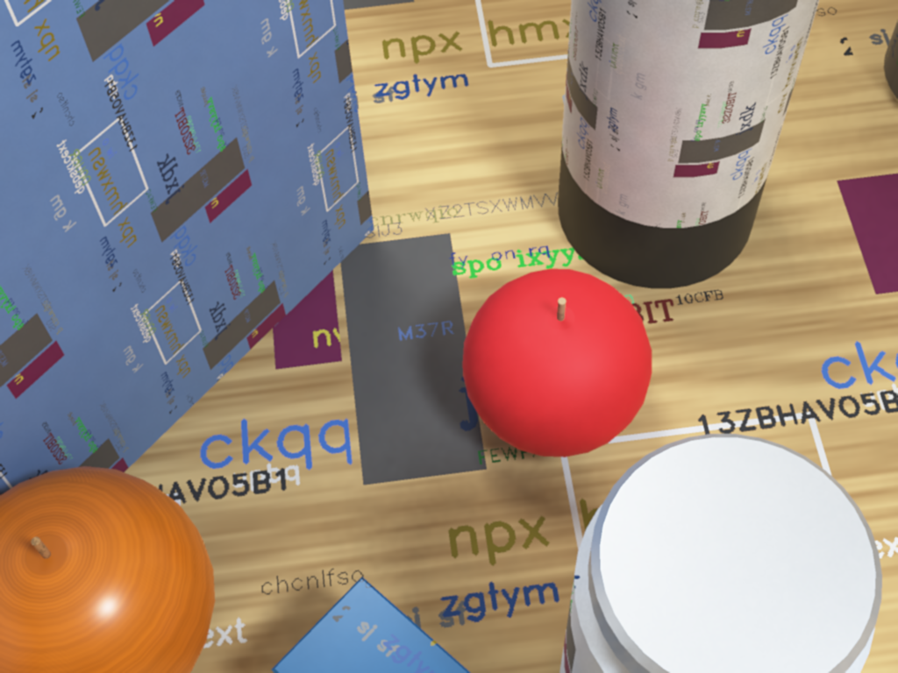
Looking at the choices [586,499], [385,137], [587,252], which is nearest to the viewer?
[586,499]

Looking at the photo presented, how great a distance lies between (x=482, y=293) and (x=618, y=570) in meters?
0.21

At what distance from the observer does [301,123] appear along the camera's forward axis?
42.9 centimetres

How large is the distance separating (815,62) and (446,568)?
0.27 meters

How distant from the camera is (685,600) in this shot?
29.9 centimetres

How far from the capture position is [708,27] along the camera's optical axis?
14.89 inches

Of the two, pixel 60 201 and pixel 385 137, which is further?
pixel 385 137

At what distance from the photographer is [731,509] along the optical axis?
1.017ft

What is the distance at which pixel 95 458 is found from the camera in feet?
1.46

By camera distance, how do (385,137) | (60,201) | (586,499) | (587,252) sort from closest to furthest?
(60,201) → (586,499) → (587,252) → (385,137)

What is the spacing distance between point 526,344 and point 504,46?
18.8 centimetres

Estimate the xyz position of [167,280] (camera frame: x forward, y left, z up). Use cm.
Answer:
(41.8, 8.9, 1.8)

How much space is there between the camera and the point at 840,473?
0.46 metres

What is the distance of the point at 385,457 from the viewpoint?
46.6 centimetres

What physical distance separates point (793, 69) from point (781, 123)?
0.03 meters

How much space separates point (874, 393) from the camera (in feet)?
1.55

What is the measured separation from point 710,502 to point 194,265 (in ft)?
0.64

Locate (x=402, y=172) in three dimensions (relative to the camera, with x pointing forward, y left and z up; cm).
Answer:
(53.0, 1.9, 6.6)

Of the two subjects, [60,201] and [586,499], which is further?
[586,499]

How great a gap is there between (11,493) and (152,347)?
0.07 metres

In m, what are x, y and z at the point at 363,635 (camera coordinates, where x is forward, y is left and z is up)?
(0.390, 0.025, -0.088)

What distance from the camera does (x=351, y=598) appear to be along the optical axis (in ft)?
1.30

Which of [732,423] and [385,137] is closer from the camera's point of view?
[732,423]
